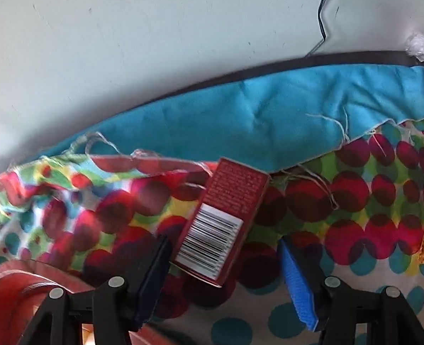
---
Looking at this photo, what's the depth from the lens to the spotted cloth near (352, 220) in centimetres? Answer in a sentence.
I'd say 11.8cm.

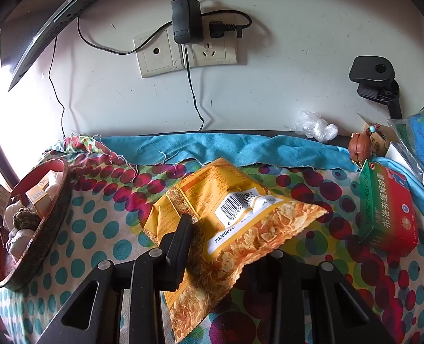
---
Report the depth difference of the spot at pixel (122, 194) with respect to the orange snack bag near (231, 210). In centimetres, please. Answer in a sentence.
The gap is 11.7cm.

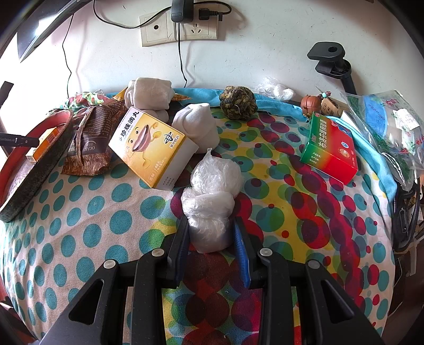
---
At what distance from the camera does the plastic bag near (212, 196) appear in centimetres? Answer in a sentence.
That's 11.3cm.

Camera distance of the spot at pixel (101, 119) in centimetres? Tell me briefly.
Around 16.4cm.

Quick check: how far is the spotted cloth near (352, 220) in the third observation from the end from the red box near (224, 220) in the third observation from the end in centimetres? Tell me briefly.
8.7cm

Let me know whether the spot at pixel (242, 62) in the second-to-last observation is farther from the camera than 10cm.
yep

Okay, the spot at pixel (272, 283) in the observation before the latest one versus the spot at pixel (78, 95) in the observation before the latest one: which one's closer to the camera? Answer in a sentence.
The spot at pixel (272, 283) in the observation before the latest one is nearer the lens.

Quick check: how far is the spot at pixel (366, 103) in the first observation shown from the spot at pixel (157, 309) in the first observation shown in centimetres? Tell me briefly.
Just about 22.7cm.

